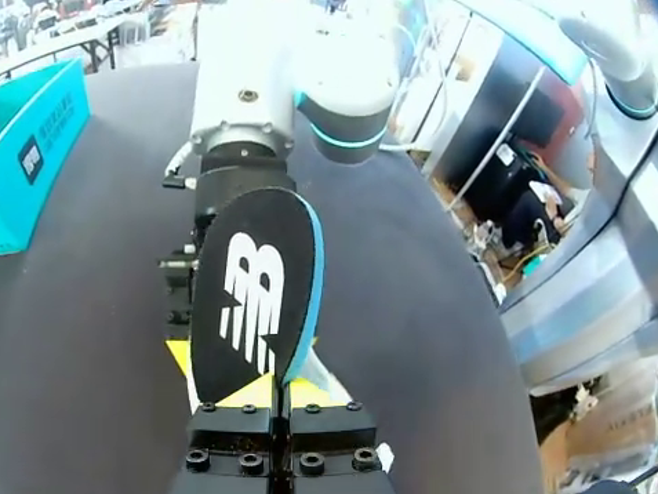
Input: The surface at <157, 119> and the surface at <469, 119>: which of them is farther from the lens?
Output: The surface at <469, 119>
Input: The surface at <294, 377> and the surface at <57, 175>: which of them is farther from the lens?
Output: The surface at <57, 175>
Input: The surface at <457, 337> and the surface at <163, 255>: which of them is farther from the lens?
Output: The surface at <457, 337>
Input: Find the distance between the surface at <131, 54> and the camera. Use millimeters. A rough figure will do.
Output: 1457 millimeters
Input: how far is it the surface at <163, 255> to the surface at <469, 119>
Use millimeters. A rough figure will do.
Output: 1888 millimeters
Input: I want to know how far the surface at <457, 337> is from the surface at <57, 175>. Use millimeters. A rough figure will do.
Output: 630 millimeters
